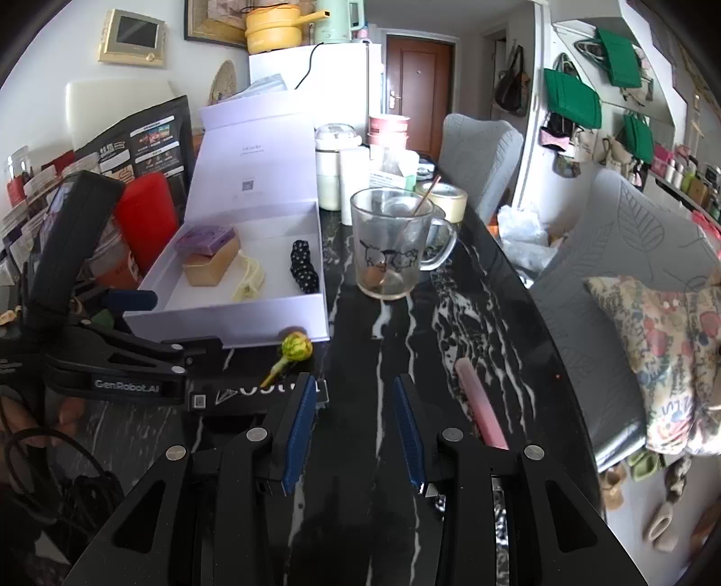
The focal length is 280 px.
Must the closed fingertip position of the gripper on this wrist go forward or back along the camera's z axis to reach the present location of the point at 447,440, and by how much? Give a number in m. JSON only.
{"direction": "back", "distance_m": 0.056}

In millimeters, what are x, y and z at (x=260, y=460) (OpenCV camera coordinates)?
(-28, 45, 70)

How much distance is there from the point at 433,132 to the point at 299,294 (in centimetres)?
393.8

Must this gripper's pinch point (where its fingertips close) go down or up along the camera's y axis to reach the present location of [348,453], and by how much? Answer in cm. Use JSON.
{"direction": "down", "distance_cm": 7.6}

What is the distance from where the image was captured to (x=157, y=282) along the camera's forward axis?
0.292m

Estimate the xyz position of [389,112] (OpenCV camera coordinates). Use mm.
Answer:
(476, -2659, 3069)

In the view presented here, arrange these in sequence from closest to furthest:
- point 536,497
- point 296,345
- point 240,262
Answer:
point 536,497, point 296,345, point 240,262

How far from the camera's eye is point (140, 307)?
0.637 feet

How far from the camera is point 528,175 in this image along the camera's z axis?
149.8 cm

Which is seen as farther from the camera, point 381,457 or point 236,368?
point 236,368

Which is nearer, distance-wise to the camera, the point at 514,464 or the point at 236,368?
the point at 514,464

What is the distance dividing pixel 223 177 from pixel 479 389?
0.475 metres

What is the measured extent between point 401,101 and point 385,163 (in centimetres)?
354.5

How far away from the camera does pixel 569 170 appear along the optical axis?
135.7cm

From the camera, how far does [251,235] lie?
0.417 metres

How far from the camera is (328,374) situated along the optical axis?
0.248 meters

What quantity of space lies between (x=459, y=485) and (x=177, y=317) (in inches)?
10.55

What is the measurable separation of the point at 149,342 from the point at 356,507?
174 millimetres

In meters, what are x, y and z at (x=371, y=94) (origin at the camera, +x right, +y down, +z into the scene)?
(0.067, -0.811, 0.829)

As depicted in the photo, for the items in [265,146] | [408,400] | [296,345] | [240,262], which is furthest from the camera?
[265,146]

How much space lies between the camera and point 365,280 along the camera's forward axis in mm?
309

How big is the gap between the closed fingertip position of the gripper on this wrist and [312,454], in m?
0.105

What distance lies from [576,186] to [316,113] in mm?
1938

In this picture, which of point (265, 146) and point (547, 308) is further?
point (547, 308)

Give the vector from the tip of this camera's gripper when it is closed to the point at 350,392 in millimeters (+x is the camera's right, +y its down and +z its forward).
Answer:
(-4, 37, 105)

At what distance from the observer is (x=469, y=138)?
26.40 inches

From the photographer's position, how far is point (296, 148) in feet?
1.358
